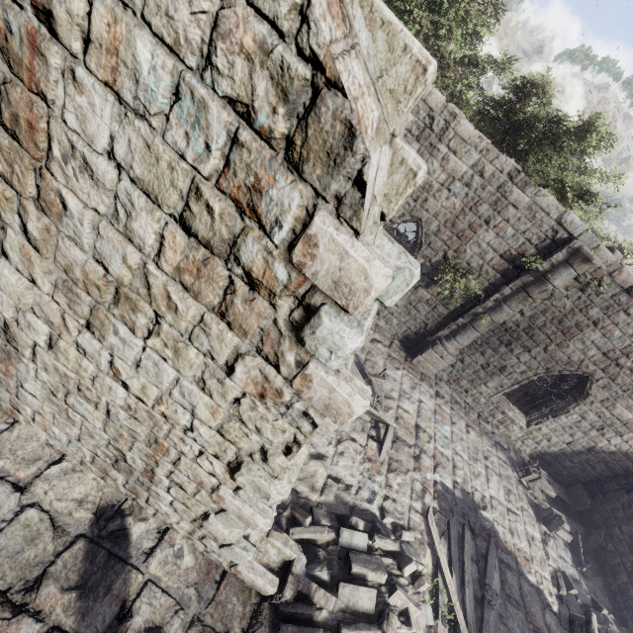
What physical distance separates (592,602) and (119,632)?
13330 mm

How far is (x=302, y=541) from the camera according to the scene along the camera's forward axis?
607cm

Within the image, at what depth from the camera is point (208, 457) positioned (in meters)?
3.50

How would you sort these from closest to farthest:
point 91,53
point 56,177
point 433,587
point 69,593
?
point 91,53
point 56,177
point 69,593
point 433,587

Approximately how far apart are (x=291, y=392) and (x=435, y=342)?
34.9 ft

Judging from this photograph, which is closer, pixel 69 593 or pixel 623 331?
pixel 69 593

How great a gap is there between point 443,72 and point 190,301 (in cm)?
1281

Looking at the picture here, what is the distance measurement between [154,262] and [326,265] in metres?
1.39

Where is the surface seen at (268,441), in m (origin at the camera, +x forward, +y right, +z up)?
(2.97, -0.45, -1.17)

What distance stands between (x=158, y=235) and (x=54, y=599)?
5027 mm

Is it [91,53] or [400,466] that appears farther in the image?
[400,466]

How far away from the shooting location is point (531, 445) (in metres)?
13.5

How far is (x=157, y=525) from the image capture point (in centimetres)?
505

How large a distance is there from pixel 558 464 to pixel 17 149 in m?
18.4

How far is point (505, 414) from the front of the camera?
1315 cm

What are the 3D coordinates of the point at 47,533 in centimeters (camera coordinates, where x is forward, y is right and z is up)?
(432, -366, -296)

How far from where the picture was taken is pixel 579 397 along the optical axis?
1184cm

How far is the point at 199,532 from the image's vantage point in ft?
15.7

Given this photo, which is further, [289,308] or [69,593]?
[69,593]

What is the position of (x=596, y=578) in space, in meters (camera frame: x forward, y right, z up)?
(11.15, 9.88, -9.21)

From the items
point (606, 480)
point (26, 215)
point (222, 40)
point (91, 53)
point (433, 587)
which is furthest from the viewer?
point (606, 480)

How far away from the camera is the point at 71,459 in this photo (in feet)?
16.1

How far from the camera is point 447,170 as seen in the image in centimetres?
961
